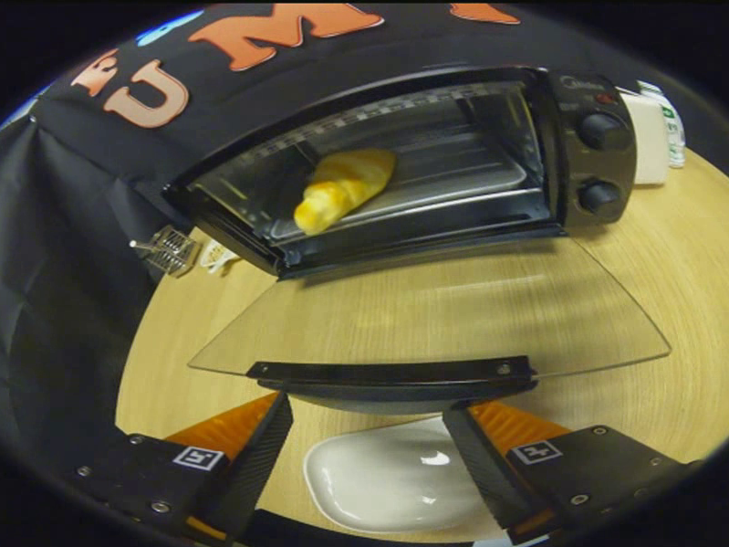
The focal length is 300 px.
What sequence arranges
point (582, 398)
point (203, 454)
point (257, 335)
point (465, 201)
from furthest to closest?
point (257, 335), point (465, 201), point (582, 398), point (203, 454)

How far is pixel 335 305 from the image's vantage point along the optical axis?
304 mm

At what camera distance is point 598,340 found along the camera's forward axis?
0.168 metres

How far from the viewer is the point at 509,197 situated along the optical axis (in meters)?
0.205

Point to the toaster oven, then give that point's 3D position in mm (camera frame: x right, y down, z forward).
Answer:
(411, 164), at (46, -123, 274)

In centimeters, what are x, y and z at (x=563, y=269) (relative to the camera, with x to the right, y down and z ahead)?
(16.5, -0.7, 20.9)

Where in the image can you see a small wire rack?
(170, 248)

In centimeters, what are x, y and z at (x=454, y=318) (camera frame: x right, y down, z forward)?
(7.5, 4.1, 23.6)

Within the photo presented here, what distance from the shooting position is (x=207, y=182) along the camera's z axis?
22.9 centimetres

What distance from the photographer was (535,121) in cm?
13.3

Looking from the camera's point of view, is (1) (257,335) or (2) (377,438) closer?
(2) (377,438)

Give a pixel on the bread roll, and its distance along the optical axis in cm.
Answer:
[343,187], 24.0 cm

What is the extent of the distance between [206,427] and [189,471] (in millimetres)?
40

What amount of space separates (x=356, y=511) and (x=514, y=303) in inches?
9.07

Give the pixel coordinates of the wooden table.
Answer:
(713, 273)

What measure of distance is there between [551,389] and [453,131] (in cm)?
29.8

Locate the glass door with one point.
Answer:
(430, 310)

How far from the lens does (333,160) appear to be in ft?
0.877

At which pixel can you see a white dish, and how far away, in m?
[384, 483], 0.167 m

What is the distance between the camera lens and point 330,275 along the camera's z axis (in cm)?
32.8

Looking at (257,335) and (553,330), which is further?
(257,335)

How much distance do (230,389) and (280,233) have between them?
225 millimetres

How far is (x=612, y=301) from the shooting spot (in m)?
0.174
